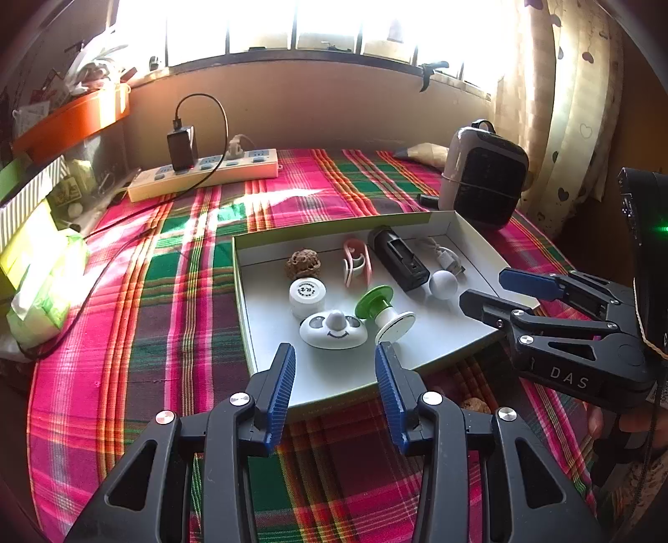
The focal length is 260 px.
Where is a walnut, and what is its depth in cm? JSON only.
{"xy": [304, 262], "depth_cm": 19.8}
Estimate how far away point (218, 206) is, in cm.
29.6
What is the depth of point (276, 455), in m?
0.12
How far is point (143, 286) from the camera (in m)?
0.20
